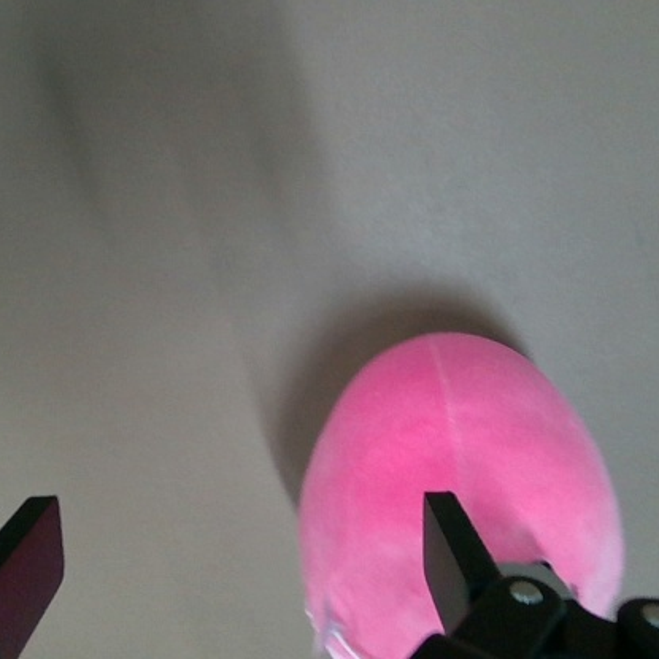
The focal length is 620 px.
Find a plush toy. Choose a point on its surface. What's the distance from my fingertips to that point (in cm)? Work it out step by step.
Where the fingertips would meet: pixel (242, 504), depth ≈ 16.4 cm
Plush toy: pixel (450, 412), depth ≈ 26.3 cm
Forward = object depth - fingertip depth = 26.3 - 16.4 = 9.9 cm
Right of the fingertips ≈ 8.2 cm
Down from the fingertips ≈ -0.3 cm
Total distance = √(forward² + right² + down²) = √(9.9² + 8.2² + (-0.3)²) = 12.9 cm
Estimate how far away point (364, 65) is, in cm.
32.0
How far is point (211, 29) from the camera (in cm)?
32.1
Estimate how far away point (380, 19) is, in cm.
31.4
